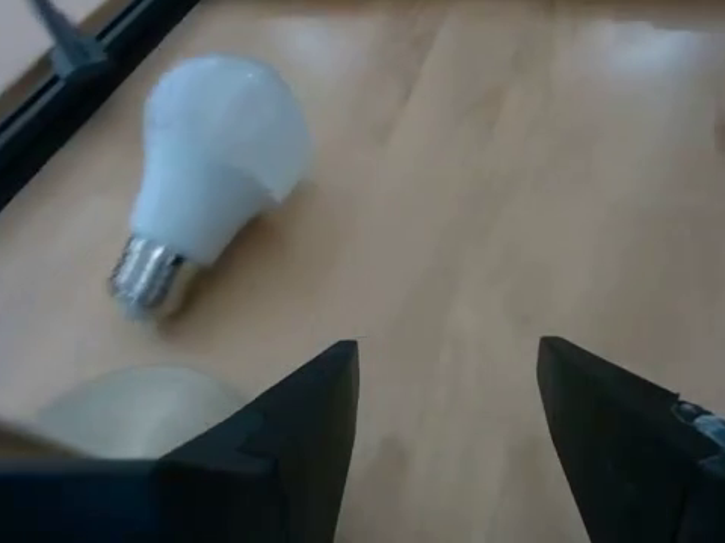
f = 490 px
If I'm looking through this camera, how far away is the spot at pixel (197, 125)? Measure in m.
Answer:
0.162 meters.
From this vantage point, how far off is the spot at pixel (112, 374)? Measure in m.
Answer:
Around 0.169 meters.
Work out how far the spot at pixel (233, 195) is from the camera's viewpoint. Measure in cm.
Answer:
Close to 16.9 centimeters.
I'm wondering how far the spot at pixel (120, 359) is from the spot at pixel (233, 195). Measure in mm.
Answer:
The distance is about 68 millimeters.
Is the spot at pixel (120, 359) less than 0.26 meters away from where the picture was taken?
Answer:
yes
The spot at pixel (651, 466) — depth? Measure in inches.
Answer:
Depth: 2.5 inches.
